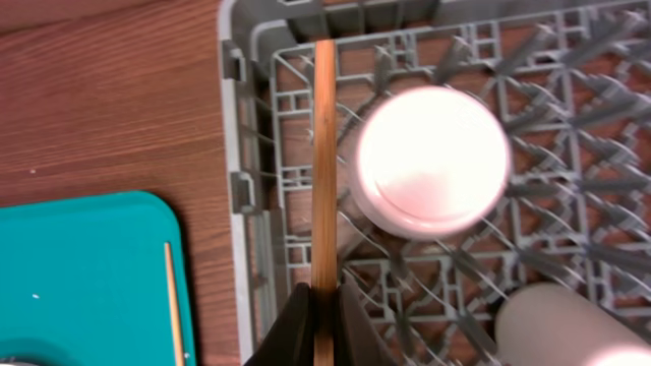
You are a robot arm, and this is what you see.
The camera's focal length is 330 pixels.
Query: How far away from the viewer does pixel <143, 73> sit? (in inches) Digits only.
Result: 13.8
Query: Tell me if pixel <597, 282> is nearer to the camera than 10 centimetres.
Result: No
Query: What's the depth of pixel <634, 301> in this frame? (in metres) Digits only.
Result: 0.270
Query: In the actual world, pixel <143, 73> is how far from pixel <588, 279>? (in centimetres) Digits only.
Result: 46.4
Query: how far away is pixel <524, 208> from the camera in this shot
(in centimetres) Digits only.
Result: 28.4
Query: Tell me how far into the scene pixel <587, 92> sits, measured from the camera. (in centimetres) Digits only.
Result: 28.0
